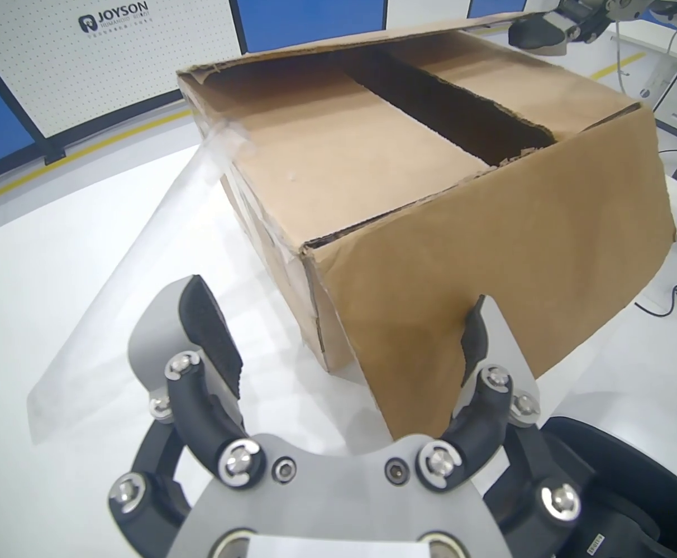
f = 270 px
- the depth at the point at (109, 30) (mm)? Tell me briefly.
- The estimated depth of the point at (109, 30) from the camera is 1471 mm.
- What's the depth of the point at (193, 475) in this frame (mm)? Tell me briefly.
- In this image, the depth of the point at (193, 475) is roughly 197 mm.
- what is distance of the point at (522, 385) to the camera
Answer in mm. Tell me briefly.
- The point at (522, 385) sits 80 mm from the camera.
- i need the depth for the point at (211, 54)
Answer in mm. Tell me briefly.
- In this image, the depth of the point at (211, 54) is roughly 1877 mm.
- the depth at the point at (451, 16) (mm)? Tell me briefly.
- From where the picture was taken, the point at (451, 16) is about 2850 mm away.
- Between the point at (211, 54) and the point at (109, 30), how far is it (mm)? Tell me briefly.
- Straight-line distance, the point at (109, 30) to the point at (211, 54): 633 mm.
- Tell me the distance between the point at (98, 207) and the point at (193, 475). Answer in mm. Tell me briefly.
- The point at (98, 207) and the point at (193, 475) are 391 mm apart.
